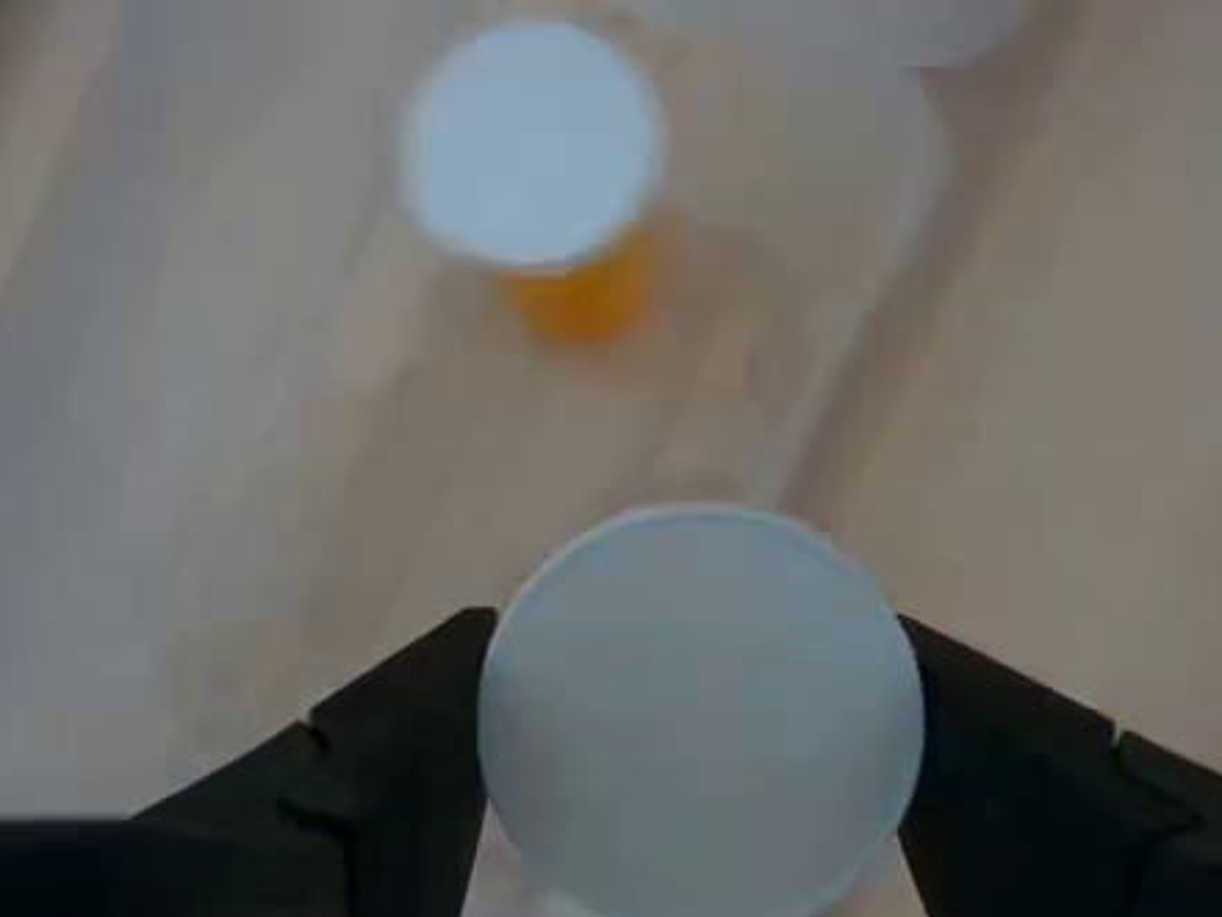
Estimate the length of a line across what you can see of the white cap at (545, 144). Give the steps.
Real span: about 4.4 cm
Edge pixels: (403, 144), (660, 144)
Span in the image = 660 - 403 = 257 px
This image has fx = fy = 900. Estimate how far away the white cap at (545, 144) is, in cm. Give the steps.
Distance = focal length * real span / span in the image = 900 * 4.4 / 257 = 15.4 cm
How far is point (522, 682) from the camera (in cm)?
9.0
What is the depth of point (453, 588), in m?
0.22
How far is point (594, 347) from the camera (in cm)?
21.9
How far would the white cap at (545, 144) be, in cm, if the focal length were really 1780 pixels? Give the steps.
Distance = focal length * real span / span in the image = 1780 * 4.4 / 257 = 30.5 cm
